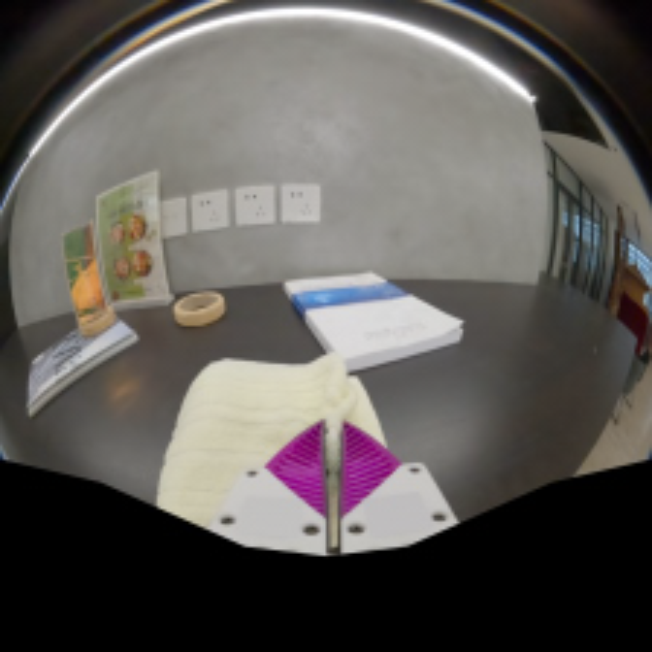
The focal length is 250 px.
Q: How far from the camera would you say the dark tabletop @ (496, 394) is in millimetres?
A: 254
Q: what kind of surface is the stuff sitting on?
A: it's all on a smooth dark tabletop next to a grey wall.
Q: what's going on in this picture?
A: a gripper with purple ridged fingers is at a piece of cream knitted fabric on a dark table, with a thick white and blue book, a roll of tape and some printed booklets or cards nearby.
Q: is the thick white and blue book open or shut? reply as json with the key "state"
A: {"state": "shut"}
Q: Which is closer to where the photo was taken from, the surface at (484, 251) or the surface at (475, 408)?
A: surface at (475, 408)
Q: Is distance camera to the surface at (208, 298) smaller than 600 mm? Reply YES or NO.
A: YES.
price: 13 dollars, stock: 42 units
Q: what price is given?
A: the price given is 13 dollars.
